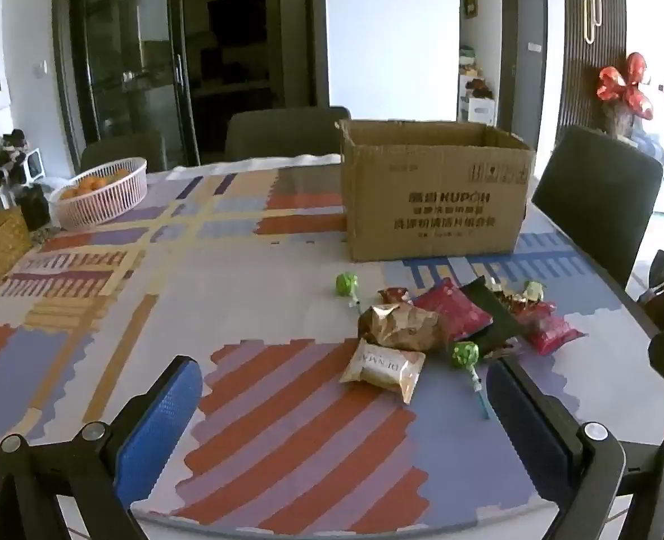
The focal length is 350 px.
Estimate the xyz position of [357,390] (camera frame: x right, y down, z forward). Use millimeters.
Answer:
(21, 102, 281)

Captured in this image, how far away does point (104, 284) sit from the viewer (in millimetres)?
423

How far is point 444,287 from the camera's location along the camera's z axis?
34.6 centimetres

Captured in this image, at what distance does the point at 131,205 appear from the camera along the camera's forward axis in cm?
64.6

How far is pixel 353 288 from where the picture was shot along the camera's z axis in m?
0.375

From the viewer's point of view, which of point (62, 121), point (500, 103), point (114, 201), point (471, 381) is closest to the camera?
point (471, 381)

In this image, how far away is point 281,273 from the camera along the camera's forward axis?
1.405 ft

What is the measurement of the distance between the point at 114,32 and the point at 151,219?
162.8 centimetres

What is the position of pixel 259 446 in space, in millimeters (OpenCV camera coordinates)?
(-56, 136, 238)

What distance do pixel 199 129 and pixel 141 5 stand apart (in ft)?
2.725

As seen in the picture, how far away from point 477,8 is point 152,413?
4619 millimetres

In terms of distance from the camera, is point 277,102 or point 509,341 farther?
point 277,102

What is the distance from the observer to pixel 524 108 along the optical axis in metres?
2.881

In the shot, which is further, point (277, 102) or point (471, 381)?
point (277, 102)

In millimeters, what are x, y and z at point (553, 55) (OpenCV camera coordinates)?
(1710, -1656, 1889)

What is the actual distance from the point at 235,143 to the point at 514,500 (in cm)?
100.3

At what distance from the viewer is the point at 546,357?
28.5cm

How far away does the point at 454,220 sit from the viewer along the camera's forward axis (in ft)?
1.318

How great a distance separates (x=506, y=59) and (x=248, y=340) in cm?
382.8

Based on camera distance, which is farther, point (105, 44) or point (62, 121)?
point (62, 121)

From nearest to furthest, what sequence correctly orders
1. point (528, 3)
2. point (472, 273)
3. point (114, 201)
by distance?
1. point (472, 273)
2. point (114, 201)
3. point (528, 3)

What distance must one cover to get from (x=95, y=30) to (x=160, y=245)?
1.850m

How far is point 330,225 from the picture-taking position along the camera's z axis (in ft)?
1.721
